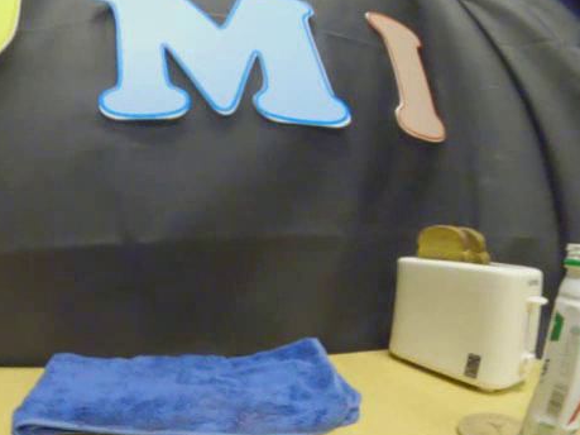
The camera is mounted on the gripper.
> What's farther from the viewpoint: point x=271, y=361 or point x=321, y=113?
point x=321, y=113
> Checking: how far is point x=397, y=321 from my camera right now?
64.3 centimetres
> what is distance of point x=96, y=151 to the camera
51.0 centimetres
